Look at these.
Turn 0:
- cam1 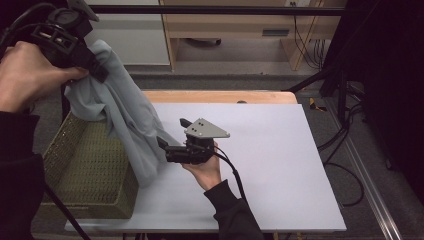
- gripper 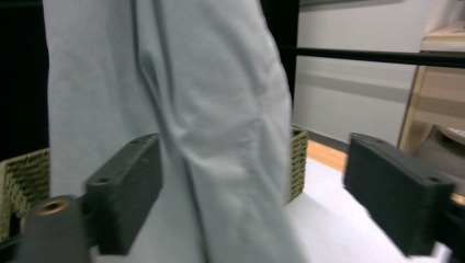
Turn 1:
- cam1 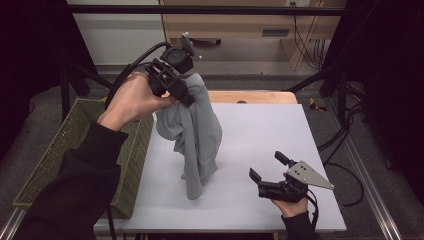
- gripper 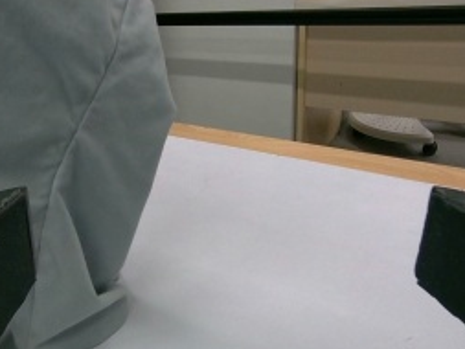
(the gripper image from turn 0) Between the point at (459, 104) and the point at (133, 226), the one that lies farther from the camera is the point at (459, 104).
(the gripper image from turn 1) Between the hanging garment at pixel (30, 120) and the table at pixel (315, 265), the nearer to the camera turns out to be the hanging garment.
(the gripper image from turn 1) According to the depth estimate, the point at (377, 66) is 141.8 cm from the camera.
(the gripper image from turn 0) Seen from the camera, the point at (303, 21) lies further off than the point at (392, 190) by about 139.8 cm.
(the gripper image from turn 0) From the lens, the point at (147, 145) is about 9.0 cm away.
